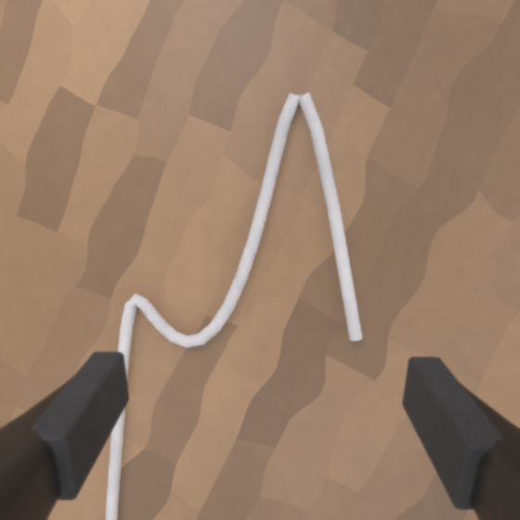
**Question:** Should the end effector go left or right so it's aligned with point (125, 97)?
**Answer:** It's left for point (125, 97).

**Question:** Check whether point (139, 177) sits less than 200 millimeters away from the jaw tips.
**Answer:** Yes

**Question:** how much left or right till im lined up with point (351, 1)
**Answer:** 34 millimeters to the right, more or less.

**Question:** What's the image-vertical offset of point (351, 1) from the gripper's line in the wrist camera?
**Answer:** Just 109 millimeters up.

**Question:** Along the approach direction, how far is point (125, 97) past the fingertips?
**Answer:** Point (125, 97) is 97 millimeters ahead.

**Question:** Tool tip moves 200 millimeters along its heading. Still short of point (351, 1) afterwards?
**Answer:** No

